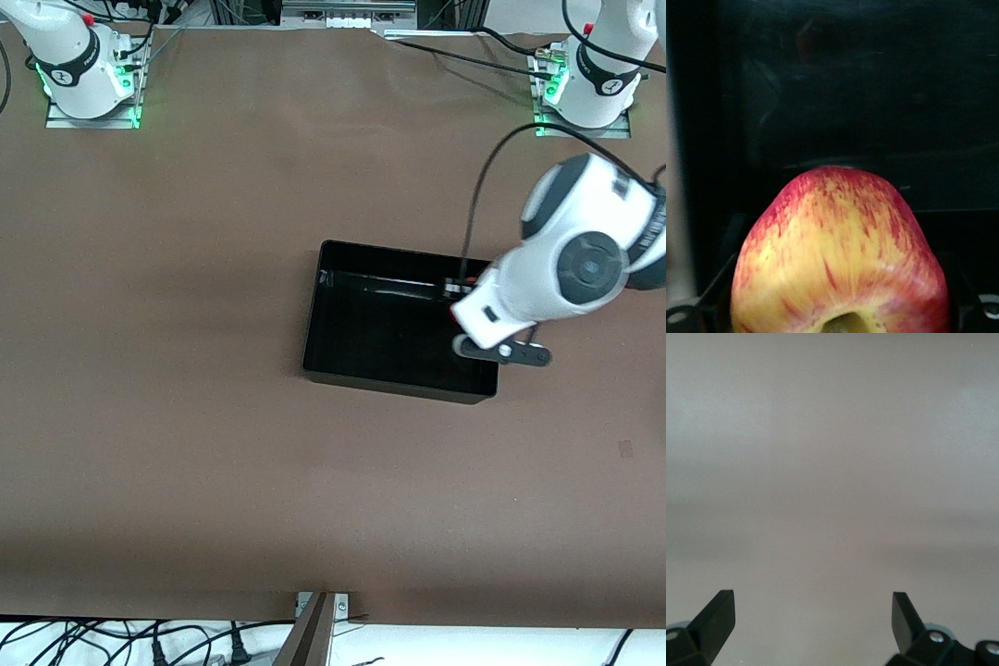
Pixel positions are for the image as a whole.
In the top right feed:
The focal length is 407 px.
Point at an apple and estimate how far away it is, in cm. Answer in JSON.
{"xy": [838, 252], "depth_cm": 11.3}
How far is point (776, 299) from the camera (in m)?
0.11
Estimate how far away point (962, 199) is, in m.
0.38
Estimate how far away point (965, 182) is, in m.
0.37
